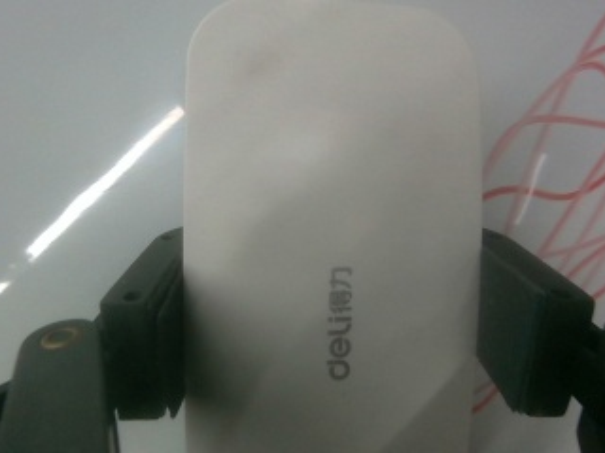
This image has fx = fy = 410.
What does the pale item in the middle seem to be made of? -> Probably smooth plastic
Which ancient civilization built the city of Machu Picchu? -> The Inca built Machu Picchu in the 15th century.
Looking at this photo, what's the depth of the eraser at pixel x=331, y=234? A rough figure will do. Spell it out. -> Eight centimetres.
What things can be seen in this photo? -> A white eraser, dark gripper fingers, red scribbled lines and a shiny pale surface.
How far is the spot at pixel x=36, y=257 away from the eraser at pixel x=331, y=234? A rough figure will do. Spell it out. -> Ten centimetres.
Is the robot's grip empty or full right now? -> It is full, with something held in it.
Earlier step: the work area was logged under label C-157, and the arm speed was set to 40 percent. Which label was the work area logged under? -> The work area was logged under label C-157.
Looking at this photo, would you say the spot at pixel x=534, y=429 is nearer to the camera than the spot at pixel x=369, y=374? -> No.
